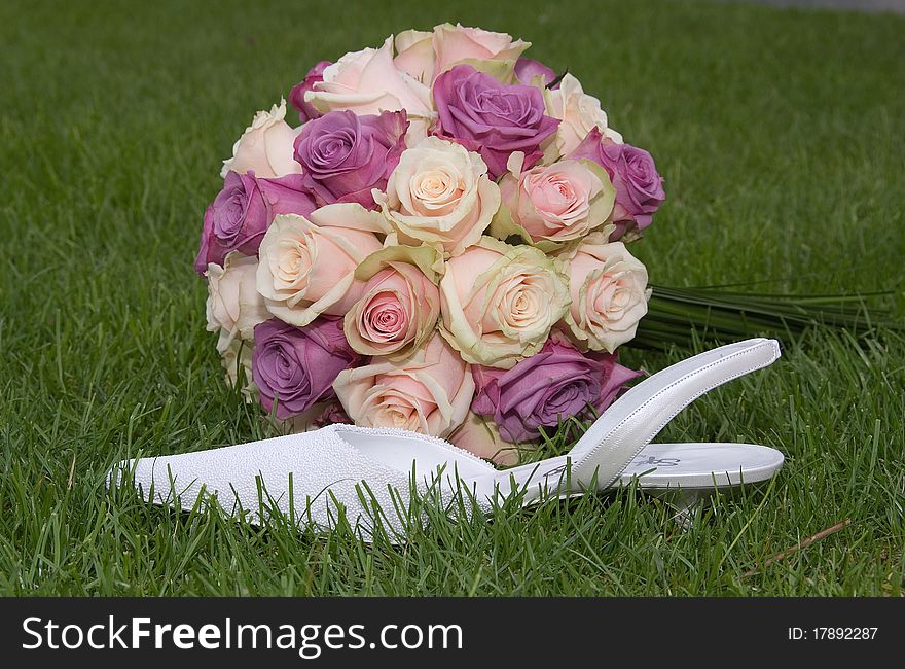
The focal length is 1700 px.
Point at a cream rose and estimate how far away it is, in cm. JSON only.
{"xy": [409, 391], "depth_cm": 70.4}
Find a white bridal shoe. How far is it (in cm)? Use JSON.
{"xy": [447, 467], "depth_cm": 67.8}
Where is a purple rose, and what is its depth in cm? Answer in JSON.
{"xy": [547, 389], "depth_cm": 71.0}
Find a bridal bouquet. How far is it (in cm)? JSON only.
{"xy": [430, 246], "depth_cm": 69.9}
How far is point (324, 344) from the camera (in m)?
0.71
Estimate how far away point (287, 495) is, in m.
0.67
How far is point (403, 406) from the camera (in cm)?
70.2
